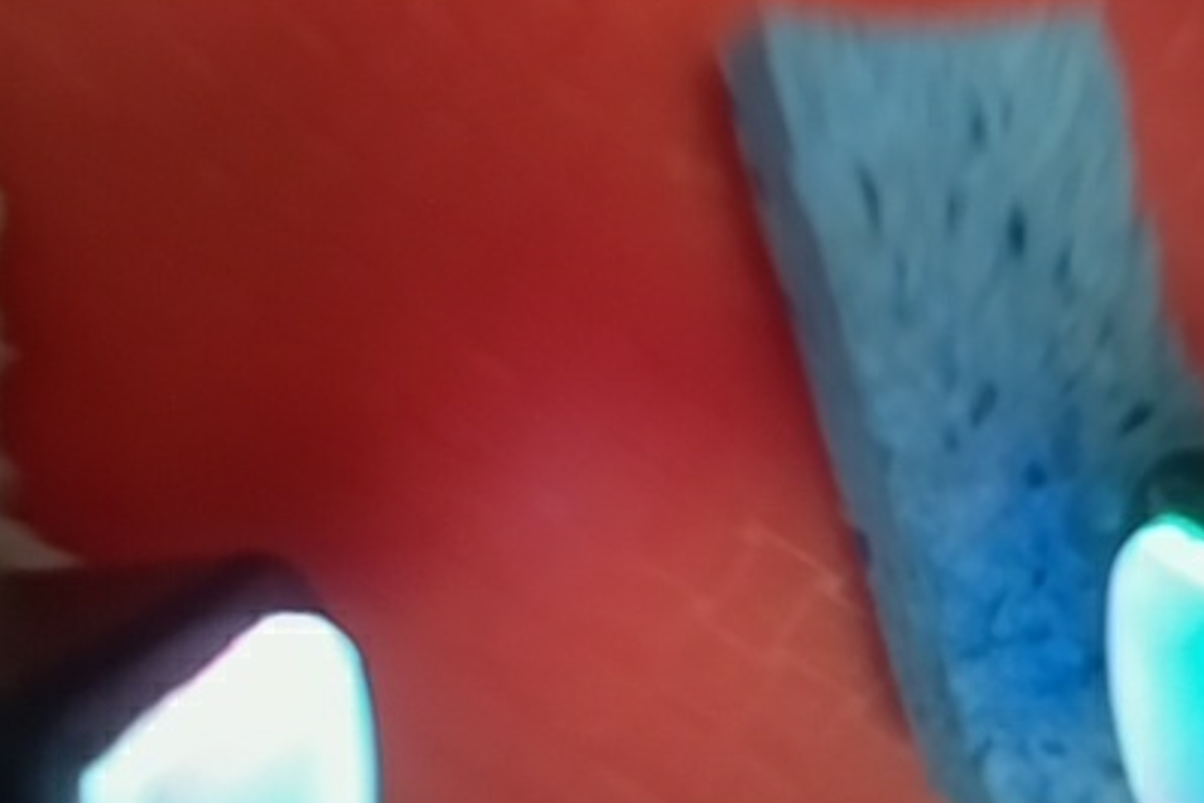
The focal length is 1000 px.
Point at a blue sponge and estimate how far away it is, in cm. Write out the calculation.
Pixel: (958, 239)
Opposite edges: (837, 468), (1189, 371)
Apparent span = sqrt((1189 - 837)**2 + (468 - 371)**2) = 365 px
True span ~ 2.7 cm
Distance from the camera = focal length * true span / apparent span = 1000 * 2.7 / 365 = 7.4 cm
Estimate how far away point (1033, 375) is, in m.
0.071
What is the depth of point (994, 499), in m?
0.070
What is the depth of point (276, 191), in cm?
9.2
